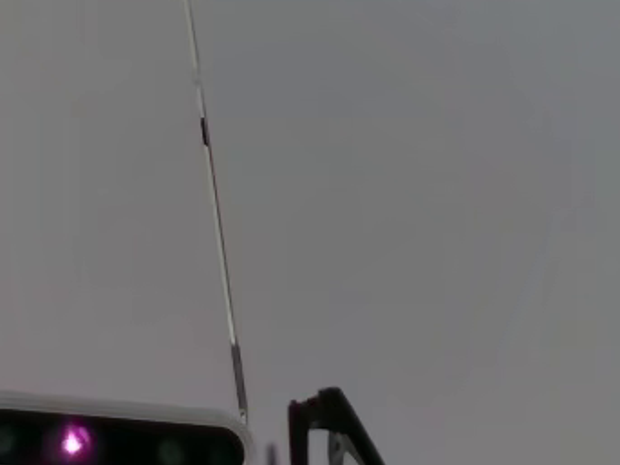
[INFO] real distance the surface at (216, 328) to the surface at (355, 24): 9.1 inches
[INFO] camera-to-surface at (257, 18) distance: 29.2 inches
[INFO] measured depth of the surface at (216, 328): 30.1 inches
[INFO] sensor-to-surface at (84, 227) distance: 29.2 inches
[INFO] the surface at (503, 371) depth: 31.4 inches
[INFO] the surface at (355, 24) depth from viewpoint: 29.6 inches
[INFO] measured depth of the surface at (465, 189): 30.6 inches
